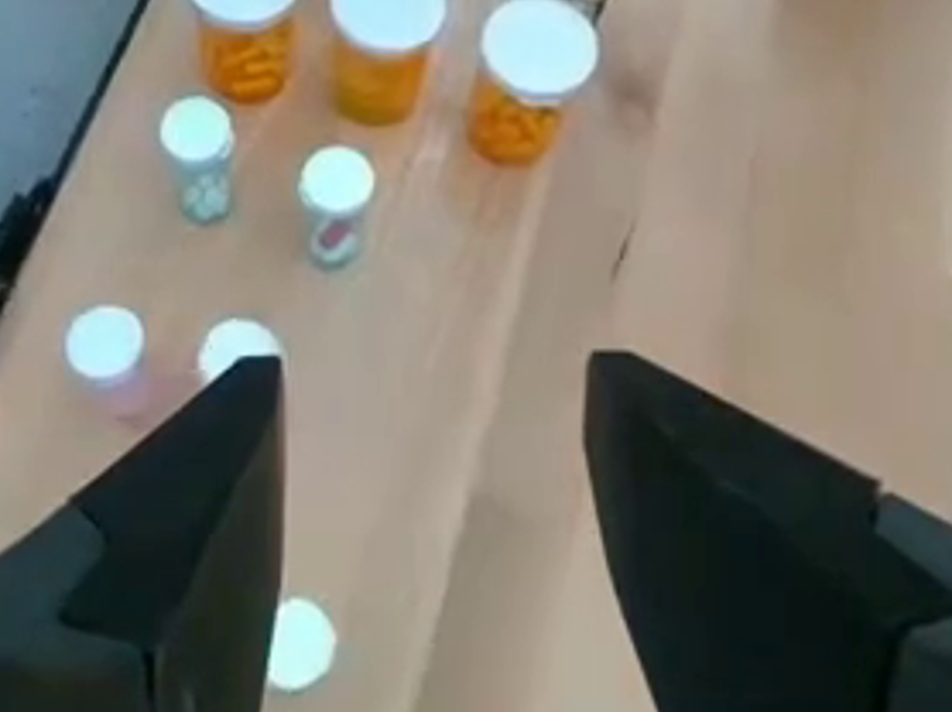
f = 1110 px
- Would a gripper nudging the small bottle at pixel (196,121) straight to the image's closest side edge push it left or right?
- left
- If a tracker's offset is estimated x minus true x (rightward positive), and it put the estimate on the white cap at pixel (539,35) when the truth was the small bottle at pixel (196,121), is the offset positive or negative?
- positive
